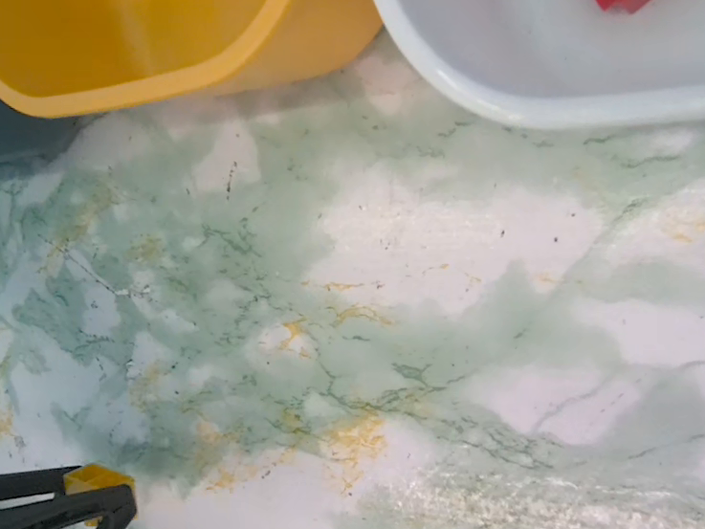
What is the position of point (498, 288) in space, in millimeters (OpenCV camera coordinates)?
(50, 8, 211)

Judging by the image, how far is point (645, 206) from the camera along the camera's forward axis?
183 mm

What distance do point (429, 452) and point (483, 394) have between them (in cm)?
3.2

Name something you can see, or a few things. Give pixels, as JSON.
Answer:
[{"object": "yellow brick", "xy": [98, 478]}]

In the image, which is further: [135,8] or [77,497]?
[135,8]

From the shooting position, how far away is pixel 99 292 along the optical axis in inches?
13.10

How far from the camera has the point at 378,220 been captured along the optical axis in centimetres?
23.6

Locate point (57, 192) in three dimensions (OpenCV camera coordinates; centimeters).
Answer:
(-14.4, -3.1, 34.2)

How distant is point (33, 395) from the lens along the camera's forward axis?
37.8 cm

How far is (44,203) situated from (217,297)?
0.405 feet

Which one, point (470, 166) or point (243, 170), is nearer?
point (470, 166)

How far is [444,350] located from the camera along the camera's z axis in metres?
0.225

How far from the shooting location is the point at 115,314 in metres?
0.328

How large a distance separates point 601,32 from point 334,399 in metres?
0.153

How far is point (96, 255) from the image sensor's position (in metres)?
0.331

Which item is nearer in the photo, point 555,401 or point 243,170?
point 555,401

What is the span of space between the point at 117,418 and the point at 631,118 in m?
0.293

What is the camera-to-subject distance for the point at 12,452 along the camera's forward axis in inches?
15.69
